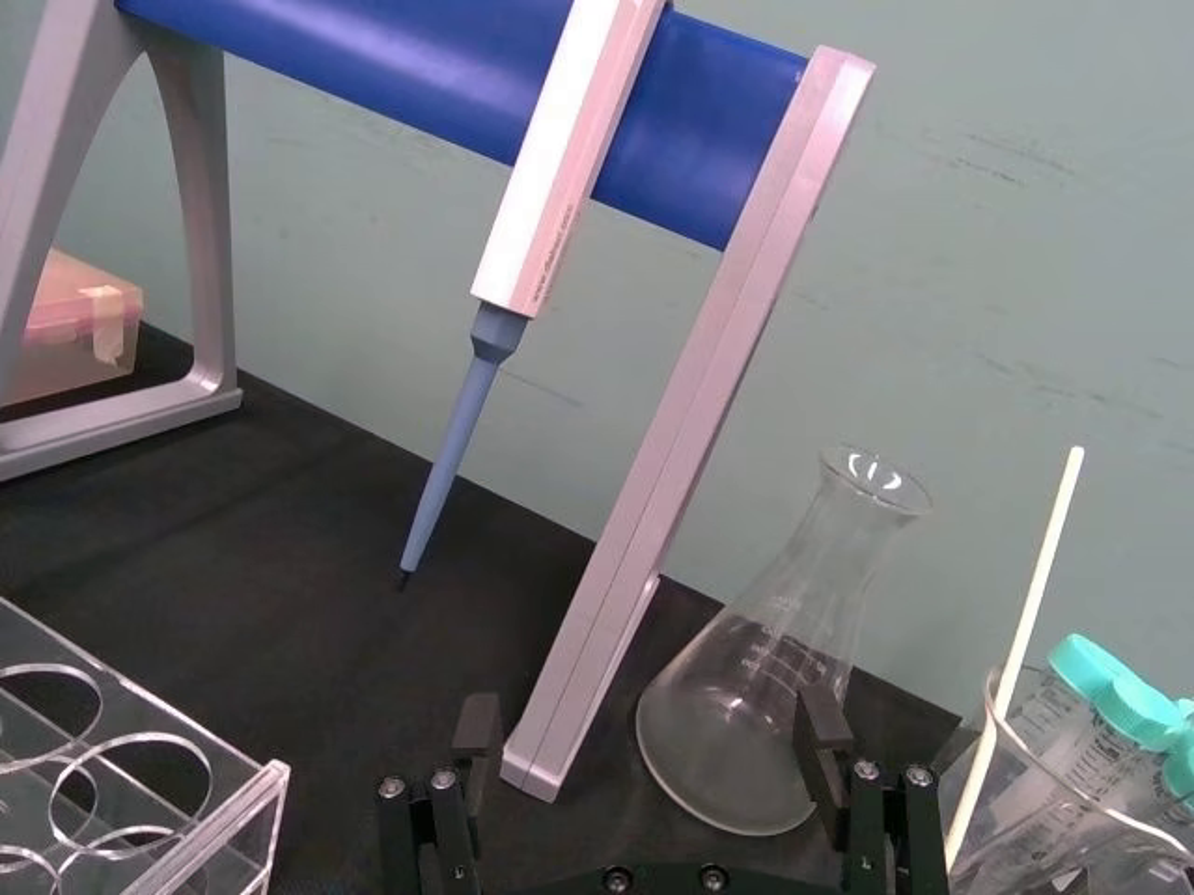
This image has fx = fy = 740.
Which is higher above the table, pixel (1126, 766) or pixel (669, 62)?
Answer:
Pixel (669, 62).
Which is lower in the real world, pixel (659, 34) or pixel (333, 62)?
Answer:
Pixel (333, 62).
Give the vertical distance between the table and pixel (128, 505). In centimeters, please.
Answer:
About 0.0 cm.
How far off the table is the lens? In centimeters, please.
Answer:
About 23.6 cm.
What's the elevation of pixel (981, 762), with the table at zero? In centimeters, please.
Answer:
About 7.9 cm.
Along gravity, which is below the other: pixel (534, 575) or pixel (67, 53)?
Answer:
Pixel (534, 575).
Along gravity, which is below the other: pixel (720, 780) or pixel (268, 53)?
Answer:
Pixel (720, 780).
